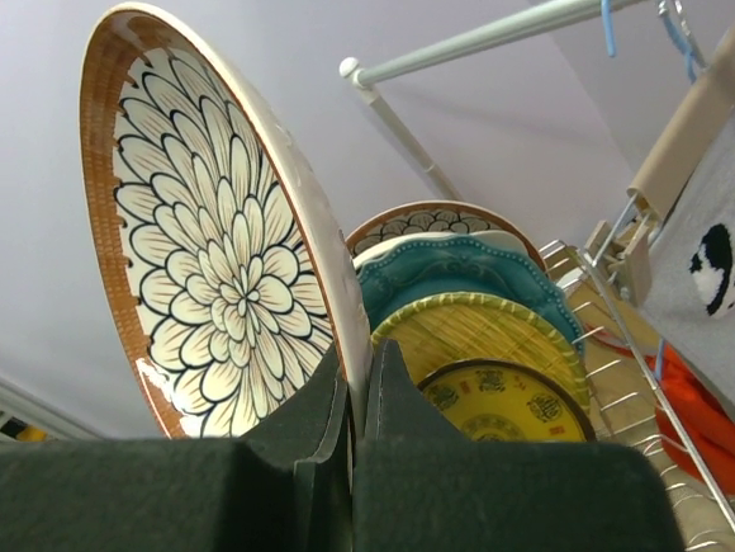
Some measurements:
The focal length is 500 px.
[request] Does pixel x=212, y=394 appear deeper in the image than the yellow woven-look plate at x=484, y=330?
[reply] No.
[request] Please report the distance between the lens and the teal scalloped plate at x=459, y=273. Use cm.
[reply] Approx. 37.4 cm.
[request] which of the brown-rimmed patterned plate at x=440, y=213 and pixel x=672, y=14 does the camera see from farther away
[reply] The brown-rimmed patterned plate at x=440, y=213.
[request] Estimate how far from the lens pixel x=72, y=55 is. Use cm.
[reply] Approx. 68.3 cm.
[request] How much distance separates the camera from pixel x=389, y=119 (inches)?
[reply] Approx. 28.2 in.
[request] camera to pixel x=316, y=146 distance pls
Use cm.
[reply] Approx. 79.5 cm.
